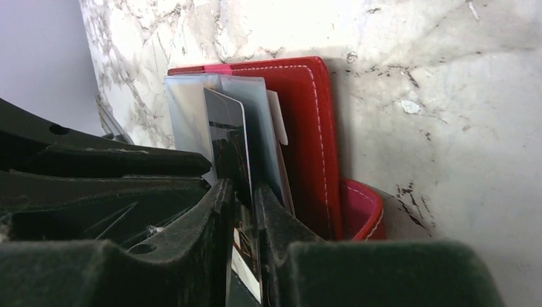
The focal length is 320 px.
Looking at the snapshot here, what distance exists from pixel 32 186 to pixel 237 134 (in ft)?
0.305

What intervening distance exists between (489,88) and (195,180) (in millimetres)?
133

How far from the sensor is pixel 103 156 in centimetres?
16.1

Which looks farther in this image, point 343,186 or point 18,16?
point 18,16

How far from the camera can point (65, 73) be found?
584 millimetres

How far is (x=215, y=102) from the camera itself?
0.150 meters

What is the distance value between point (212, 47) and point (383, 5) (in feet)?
0.345

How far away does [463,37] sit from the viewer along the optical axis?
7.1cm

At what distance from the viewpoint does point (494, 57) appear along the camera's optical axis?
0.068 m

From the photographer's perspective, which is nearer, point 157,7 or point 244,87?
point 244,87

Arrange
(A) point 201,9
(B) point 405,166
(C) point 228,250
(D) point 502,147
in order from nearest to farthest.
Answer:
(D) point 502,147, (B) point 405,166, (C) point 228,250, (A) point 201,9

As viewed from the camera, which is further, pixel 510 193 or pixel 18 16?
pixel 18 16

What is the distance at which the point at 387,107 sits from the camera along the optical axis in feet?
0.301

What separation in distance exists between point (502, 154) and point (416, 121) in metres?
0.020

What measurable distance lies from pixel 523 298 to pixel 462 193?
26mm

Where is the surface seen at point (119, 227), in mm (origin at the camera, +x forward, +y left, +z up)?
(165, 79, -39)

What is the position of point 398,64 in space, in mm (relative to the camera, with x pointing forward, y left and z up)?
(86, -33, 23)

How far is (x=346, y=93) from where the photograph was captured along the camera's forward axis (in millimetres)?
102

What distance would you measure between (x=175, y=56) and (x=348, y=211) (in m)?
0.164

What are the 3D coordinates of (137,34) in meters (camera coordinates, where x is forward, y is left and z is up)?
(0.279, 0.120, 0.106)

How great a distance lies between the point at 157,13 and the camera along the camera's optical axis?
22.5cm

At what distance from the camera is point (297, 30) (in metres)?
0.113

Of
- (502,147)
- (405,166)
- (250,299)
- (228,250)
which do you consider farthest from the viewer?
(250,299)
